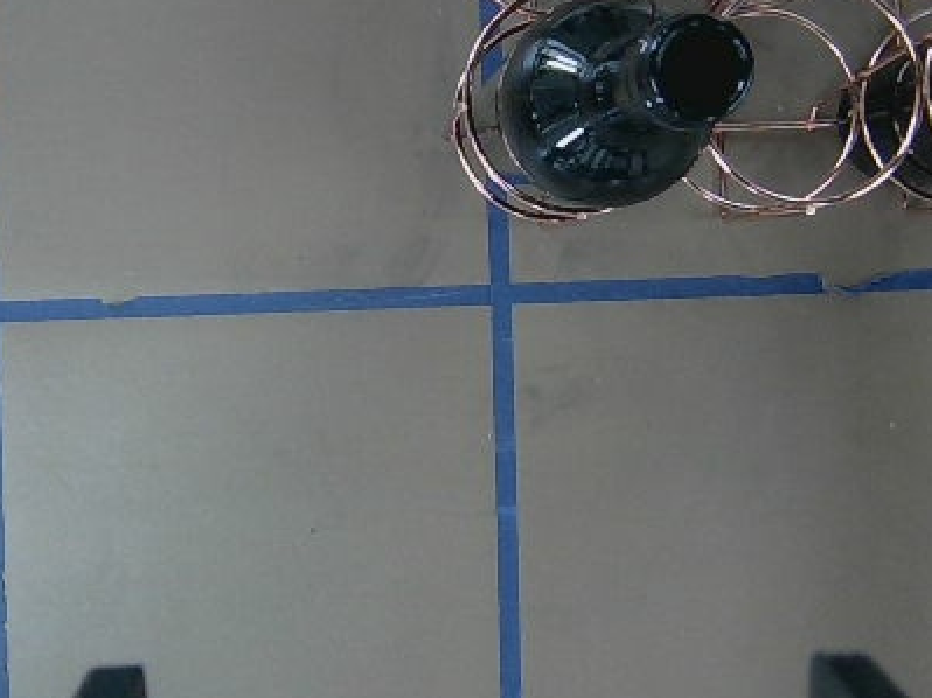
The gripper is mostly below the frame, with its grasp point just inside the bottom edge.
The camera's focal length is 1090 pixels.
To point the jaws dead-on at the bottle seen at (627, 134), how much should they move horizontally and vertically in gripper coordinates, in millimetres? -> Move the gripper 60 millimetres right and 84 millimetres up.
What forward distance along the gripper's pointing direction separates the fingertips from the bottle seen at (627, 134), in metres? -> About 0.181 metres along the axis.
